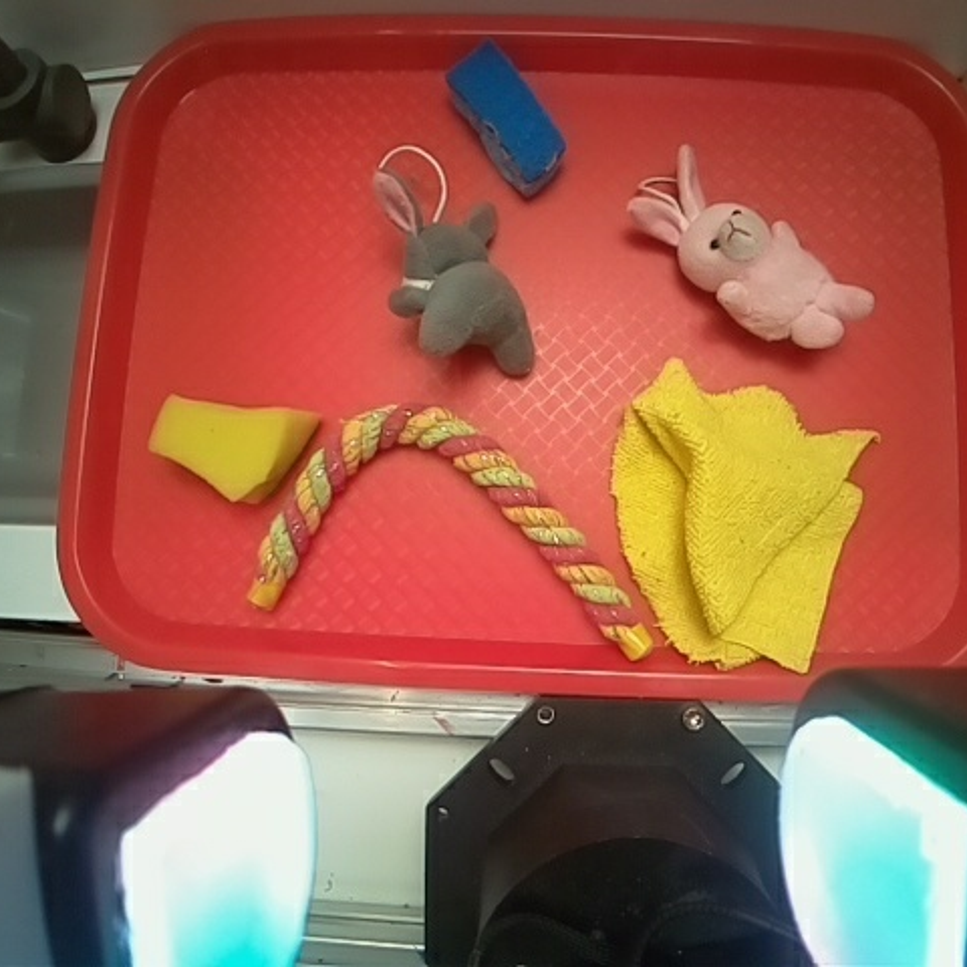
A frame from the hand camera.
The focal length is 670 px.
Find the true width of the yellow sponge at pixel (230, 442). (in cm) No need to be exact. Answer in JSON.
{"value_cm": 4}
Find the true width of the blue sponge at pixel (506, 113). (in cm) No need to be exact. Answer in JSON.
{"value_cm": 3}
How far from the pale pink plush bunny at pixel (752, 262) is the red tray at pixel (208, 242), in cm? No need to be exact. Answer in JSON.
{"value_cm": 24}
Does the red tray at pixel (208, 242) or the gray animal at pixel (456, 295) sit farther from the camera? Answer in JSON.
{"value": "red tray"}
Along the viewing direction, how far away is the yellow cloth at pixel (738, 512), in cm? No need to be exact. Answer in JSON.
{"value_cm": 26}
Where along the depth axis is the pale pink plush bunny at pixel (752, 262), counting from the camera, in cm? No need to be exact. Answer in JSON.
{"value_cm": 27}
